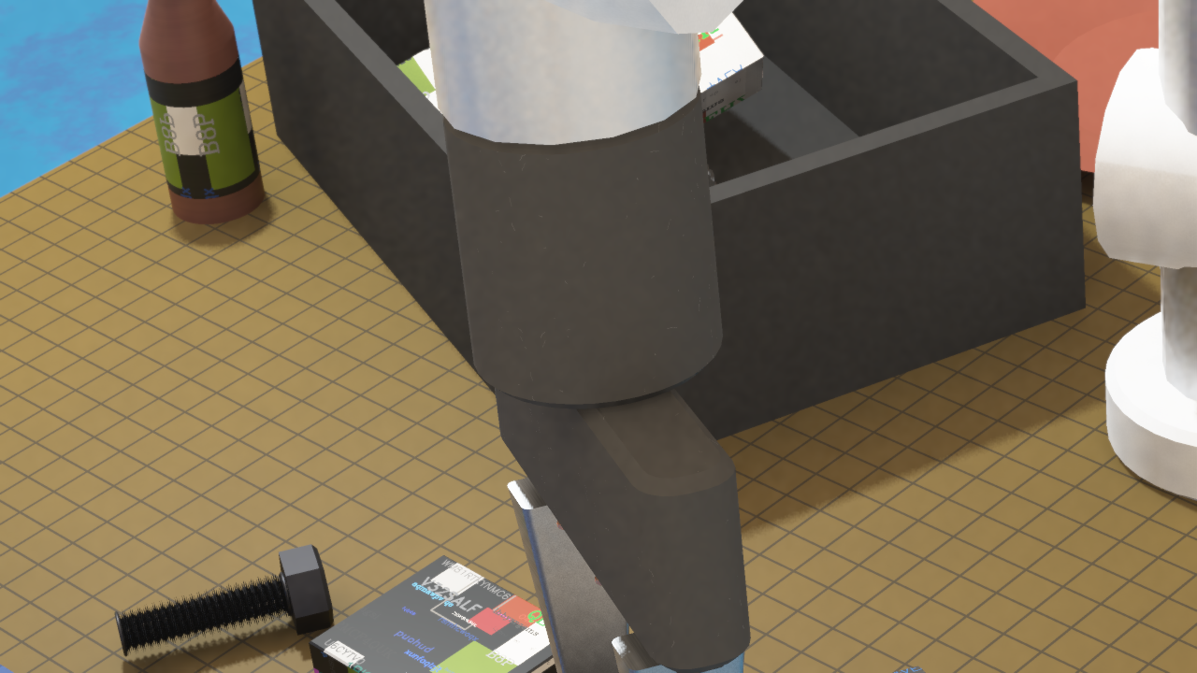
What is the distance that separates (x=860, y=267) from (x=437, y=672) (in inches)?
11.22

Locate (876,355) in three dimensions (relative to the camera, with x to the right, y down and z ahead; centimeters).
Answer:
(12.5, 0.9, 153.7)

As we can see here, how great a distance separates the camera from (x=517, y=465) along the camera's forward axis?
1521mm

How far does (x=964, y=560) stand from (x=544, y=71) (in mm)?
623

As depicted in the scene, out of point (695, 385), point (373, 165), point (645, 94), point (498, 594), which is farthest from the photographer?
point (373, 165)

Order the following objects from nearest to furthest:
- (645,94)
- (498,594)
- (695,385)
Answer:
(645,94)
(498,594)
(695,385)

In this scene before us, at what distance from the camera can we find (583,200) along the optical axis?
0.87 meters

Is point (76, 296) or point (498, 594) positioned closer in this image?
point (498, 594)

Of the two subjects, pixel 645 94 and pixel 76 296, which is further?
pixel 76 296

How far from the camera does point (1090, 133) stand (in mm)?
1700

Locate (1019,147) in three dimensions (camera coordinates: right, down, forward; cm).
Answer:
(18.7, -8.4, 151.7)

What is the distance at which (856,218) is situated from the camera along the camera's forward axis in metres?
1.50

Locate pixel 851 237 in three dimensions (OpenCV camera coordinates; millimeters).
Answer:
(111, -43, 1500)

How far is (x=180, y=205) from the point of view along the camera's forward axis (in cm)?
173.0

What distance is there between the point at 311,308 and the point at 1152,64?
17.74 inches

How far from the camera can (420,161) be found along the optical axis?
1.56 metres

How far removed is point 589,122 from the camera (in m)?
0.86

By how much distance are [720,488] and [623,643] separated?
2.81 inches

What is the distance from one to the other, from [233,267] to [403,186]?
0.13 meters

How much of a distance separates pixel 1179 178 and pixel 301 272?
48.5 cm

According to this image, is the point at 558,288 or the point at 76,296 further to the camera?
the point at 76,296

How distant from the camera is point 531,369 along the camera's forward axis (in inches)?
35.12

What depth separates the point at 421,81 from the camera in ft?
5.46
